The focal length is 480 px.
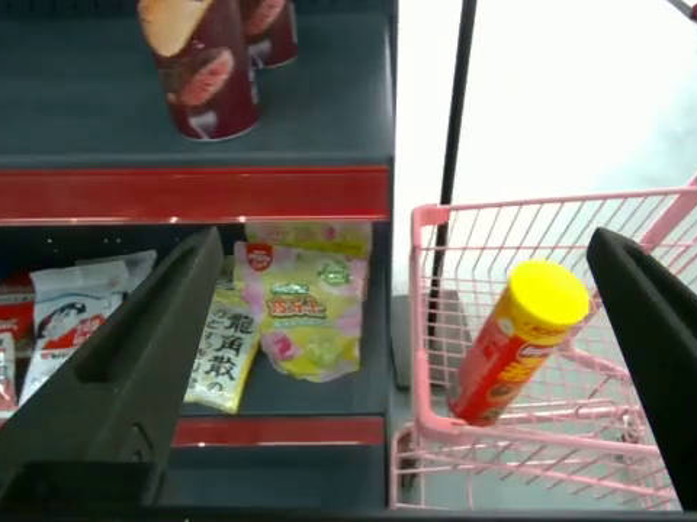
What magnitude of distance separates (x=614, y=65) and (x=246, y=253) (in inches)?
99.08

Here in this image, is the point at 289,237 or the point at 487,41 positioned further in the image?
the point at 487,41

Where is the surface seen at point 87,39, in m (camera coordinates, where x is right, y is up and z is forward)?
(-0.282, 0.240, 0.530)

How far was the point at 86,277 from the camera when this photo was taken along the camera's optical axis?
2.534 ft

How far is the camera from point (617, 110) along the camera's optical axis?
215.2 cm

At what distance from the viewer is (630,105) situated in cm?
217.4

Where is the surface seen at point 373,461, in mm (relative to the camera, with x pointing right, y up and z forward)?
(53, -419, 994)

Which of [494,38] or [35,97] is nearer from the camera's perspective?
[35,97]

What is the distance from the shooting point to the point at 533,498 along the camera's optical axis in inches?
40.81

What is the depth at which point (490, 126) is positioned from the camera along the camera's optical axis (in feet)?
6.895

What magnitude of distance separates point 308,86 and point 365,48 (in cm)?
9.8

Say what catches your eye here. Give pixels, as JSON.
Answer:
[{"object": "pink cart", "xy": [421, 290]}]

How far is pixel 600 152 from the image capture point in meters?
1.966

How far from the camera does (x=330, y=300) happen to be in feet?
1.965

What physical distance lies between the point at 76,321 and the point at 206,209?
497mm

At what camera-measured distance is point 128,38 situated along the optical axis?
1.734 ft

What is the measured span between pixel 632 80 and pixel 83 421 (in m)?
2.804

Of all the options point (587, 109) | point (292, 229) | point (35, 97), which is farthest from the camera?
point (587, 109)
